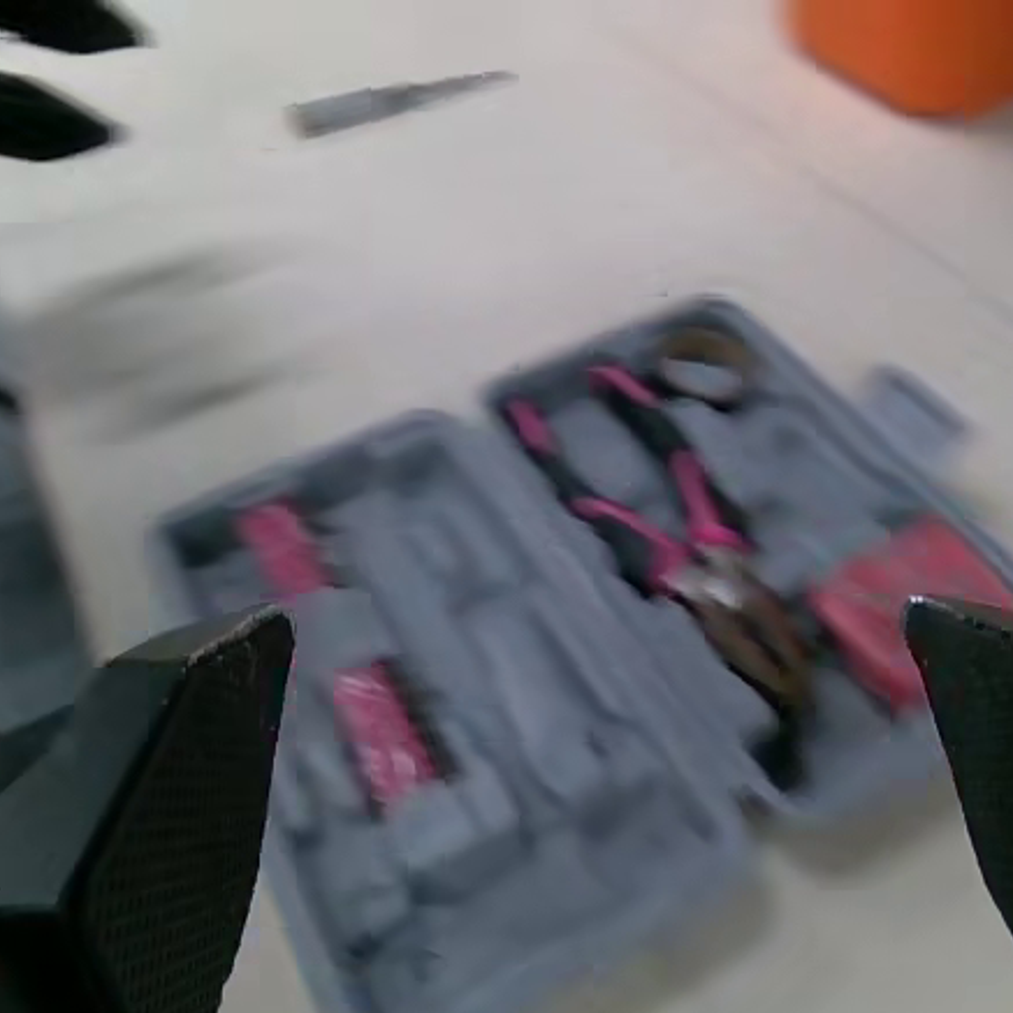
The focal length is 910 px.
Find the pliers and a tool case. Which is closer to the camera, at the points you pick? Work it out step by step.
Pliers: at (701, 569), depth ≈ 30.3 cm
Tool case: at (569, 824), depth ≈ 25.5 cm
Comparison: 25.5 < 30.3
Answer: tool case
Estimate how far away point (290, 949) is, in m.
0.237
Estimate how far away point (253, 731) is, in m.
0.087
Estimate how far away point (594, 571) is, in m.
0.308
